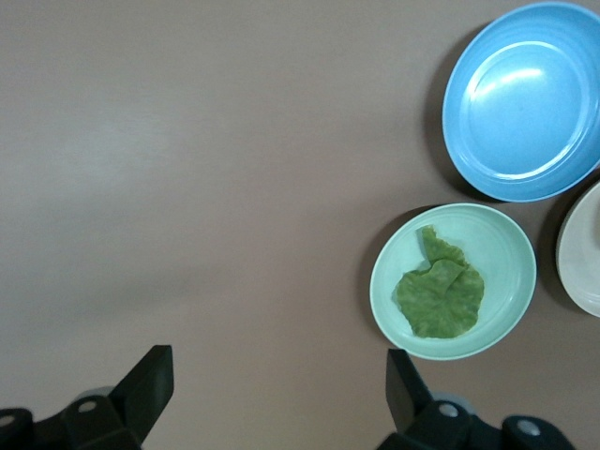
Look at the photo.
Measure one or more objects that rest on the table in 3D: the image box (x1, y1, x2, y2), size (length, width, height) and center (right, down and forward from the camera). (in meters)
mint green plate: [370, 203, 536, 360]; [0.200, 0.192, 0.021]; [0.187, 0.072, 0.445] m

